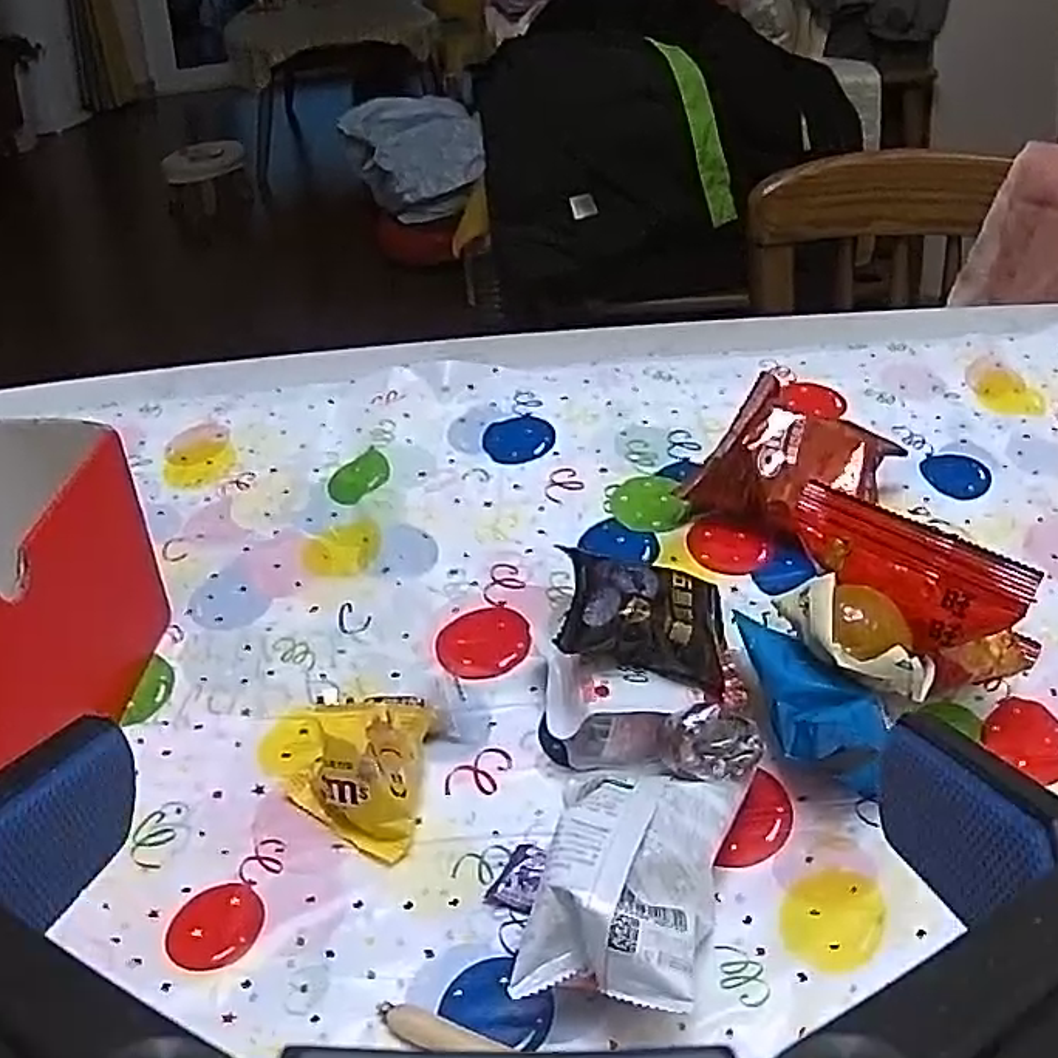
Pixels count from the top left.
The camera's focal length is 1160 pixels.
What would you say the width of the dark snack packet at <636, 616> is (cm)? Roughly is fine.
~4 centimeters
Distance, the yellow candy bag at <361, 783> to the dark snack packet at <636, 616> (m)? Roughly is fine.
~0.12 meters
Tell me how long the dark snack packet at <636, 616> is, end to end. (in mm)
~60 millimeters
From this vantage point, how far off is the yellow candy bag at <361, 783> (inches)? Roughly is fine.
~16 inches
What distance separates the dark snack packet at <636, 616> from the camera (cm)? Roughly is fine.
~43 centimeters
